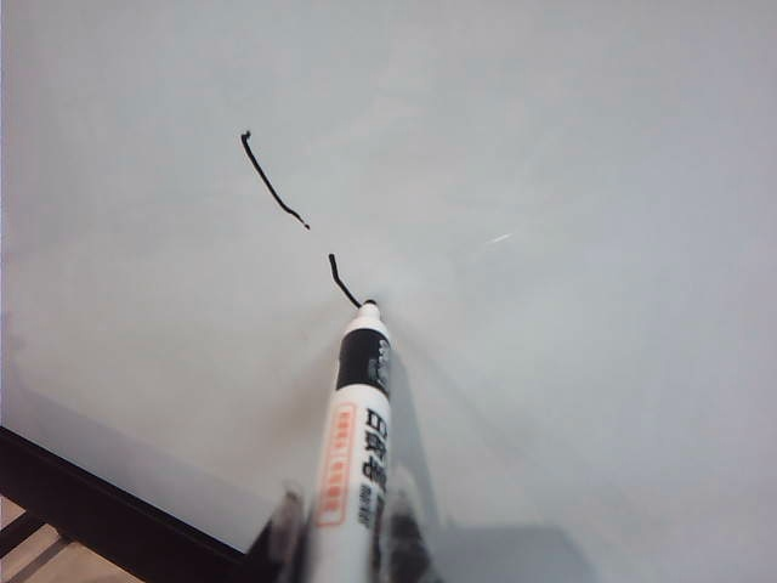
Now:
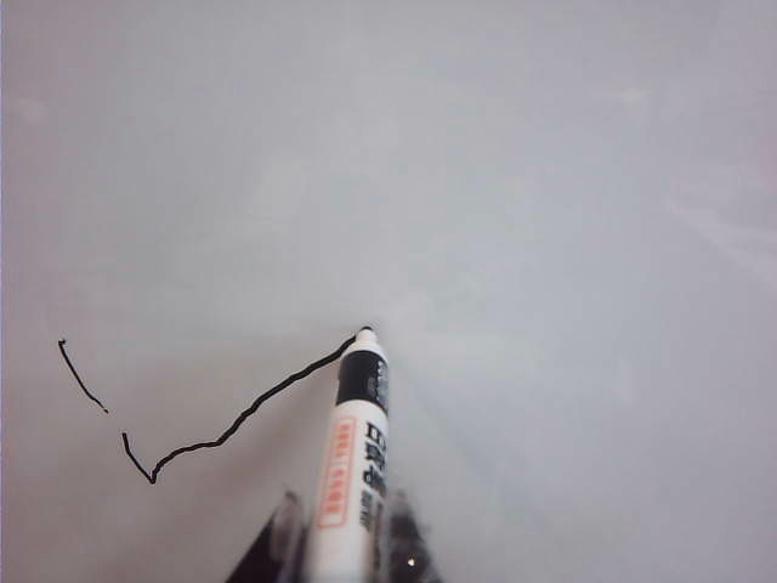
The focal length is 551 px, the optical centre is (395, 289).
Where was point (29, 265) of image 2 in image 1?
[199, 30]
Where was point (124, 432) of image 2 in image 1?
[332, 252]
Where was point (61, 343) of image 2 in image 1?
[247, 138]
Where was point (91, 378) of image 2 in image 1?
[288, 182]
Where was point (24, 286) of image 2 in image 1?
[196, 64]
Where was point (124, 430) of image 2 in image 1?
[332, 249]
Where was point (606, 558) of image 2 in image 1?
out of view
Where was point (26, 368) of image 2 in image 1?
[206, 182]
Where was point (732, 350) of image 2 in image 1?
out of view
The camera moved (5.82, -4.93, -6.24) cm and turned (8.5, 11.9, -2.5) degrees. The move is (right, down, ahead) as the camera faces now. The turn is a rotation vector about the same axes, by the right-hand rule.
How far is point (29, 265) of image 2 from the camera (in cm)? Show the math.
In image 1: (199, 30)
Lens distortion: small
Corrected for the turn = (199, 30) rotated by (-8.5, -11.9, 2.5) degrees = (85, 93)
Parallax in y = 93 - 265 = -172 px
Pixels from centre = 93 - 289 = -196 px
Depth = (focal length × move down - pixels from centre × move ahead) / parallax = (551 × (-4.93) - (-196) × (-6.24)) / (-172) = (-2716.43 - 1223.04) / (-172) = -3939.47 / (-172) = 22.9 cm
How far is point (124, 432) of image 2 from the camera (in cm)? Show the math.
In image 1: (332, 252)
Lens distortion: small
Corrected for the turn = (332, 252) rotated by (-8.5, -11.9, 2.5) degrees = (211, 329)
Parallax in y = 329 - 432 = -103 px
Pixels from centre = 329 - 289 = 40 px
Depth = (focal length × move down - pixels from centre × move ahead) / parallax = (551 × (-4.93) - 40 × (-6.24)) / (-103) = (-2716.43 - (-249.6)) / (-103) = -2466.83 / (-103) = 23.9 cm
